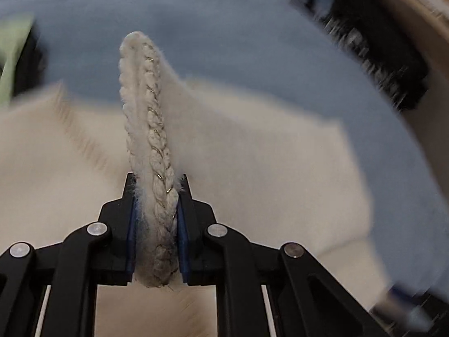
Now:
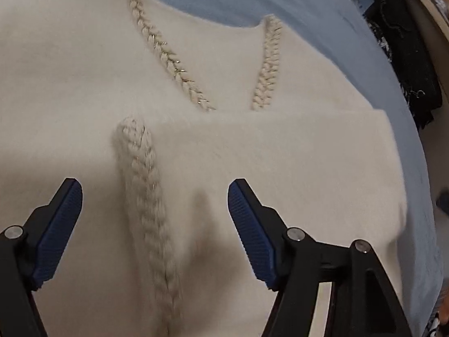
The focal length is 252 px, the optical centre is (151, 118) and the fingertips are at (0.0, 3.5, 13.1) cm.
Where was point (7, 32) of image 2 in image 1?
out of view
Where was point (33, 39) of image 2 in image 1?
[2, 161]
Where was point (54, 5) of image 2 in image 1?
[10, 137]
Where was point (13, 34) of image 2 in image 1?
out of view
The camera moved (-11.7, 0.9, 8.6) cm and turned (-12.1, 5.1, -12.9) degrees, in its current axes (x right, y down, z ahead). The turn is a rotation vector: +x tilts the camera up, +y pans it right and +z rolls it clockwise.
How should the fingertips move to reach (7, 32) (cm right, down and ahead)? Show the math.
Match in image 1: out of view, so can't triangulate
Estimated depth: about 13.9 cm
Right of the camera: about -9.4 cm
Down from the camera: about -5.6 cm
Offset = (right, down, depth) - fingertips = (-9.4, -5.6, 13.9) - (0.0, 3.5, 13.1) = (-9.4, -9.1, 0.8) cm
Would closing now pinch that exact spot? no
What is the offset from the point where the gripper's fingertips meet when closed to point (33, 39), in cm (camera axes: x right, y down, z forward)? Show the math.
Match in image 1: (2, 161)
Lens distortion: too large to triangulate
Estimated depth: about 14.7 cm
Right of the camera: about -7.8 cm
Down from the camera: about -5.2 cm
Offset = (right, down, depth) - fingertips = (-7.8, -5.2, 14.7) - (0.0, 3.5, 13.1) = (-7.8, -8.7, 1.6) cm
Would closing now pinch that exact spot? no
